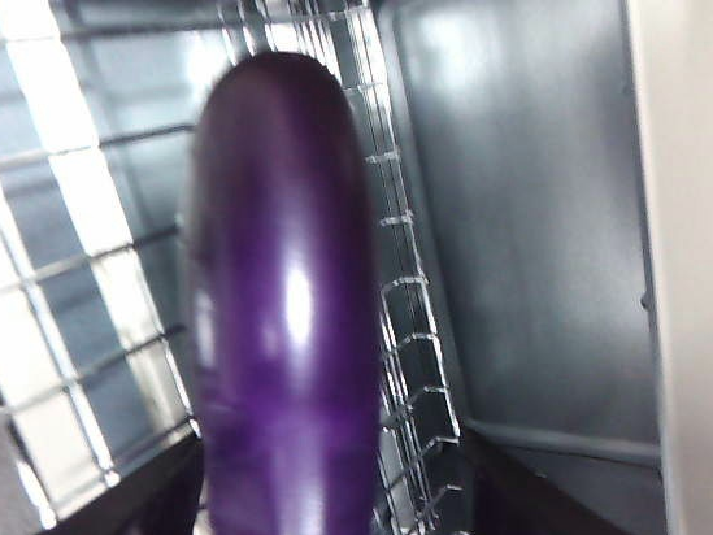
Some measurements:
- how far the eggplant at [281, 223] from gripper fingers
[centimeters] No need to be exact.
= 5
